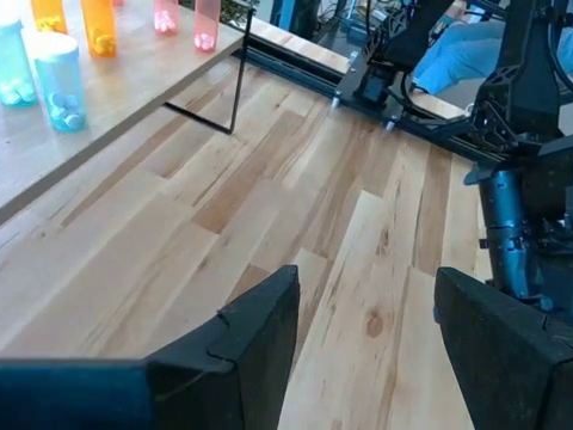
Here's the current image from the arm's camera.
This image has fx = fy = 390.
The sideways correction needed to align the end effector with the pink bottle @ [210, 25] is 5.6 inches left.
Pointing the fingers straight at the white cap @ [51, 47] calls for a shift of 7.5 inches left and 2.9 inches up.
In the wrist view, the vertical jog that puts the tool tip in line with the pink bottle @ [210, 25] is 4.2 inches up.
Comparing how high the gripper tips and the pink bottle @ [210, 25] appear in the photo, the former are lower.
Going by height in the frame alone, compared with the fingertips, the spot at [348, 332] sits lower.
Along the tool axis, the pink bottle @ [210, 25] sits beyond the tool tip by 13.4 inches.
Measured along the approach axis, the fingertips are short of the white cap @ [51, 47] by 6.5 inches.
